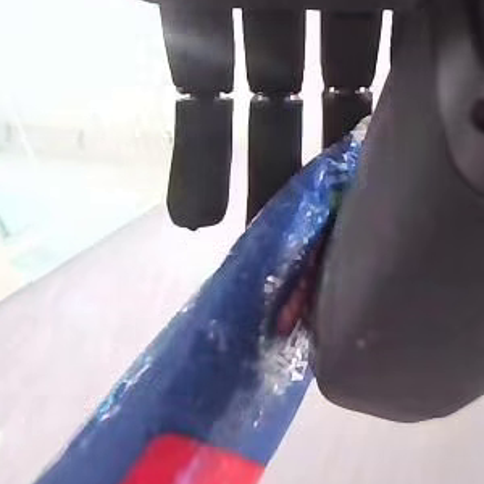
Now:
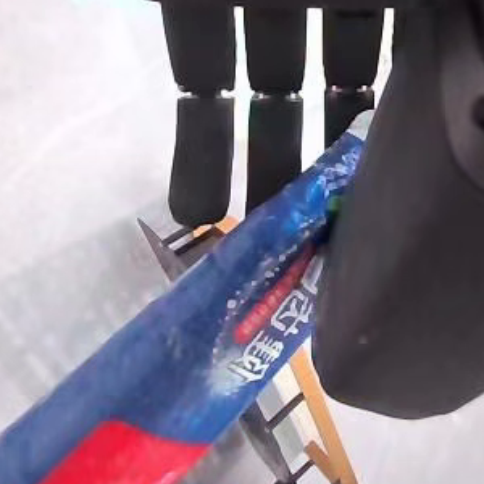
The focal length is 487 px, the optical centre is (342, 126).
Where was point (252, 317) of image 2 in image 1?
moved
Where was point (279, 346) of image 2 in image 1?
moved
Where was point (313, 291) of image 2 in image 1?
moved
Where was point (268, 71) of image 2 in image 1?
on the gripper
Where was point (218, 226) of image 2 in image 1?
moved
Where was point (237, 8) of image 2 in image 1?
on the gripper
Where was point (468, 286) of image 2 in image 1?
on the gripper
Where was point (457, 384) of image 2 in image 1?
on the gripper
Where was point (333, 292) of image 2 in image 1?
on the gripper
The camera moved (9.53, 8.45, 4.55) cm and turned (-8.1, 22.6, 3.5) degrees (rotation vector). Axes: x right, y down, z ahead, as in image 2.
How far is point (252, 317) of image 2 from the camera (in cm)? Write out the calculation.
In image 1: it moved, so can't triangulate
Depth ≈ 7.2 cm
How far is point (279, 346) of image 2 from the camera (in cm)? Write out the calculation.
In image 1: it moved, so can't triangulate
Depth ≈ 7.7 cm
